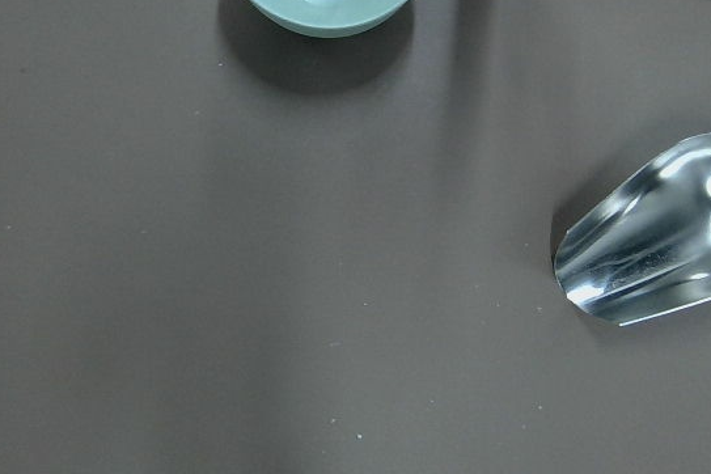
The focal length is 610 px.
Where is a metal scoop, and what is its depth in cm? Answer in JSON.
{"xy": [671, 244], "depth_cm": 38.4}
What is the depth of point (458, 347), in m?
0.393
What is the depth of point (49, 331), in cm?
38.4
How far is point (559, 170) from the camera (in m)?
0.409
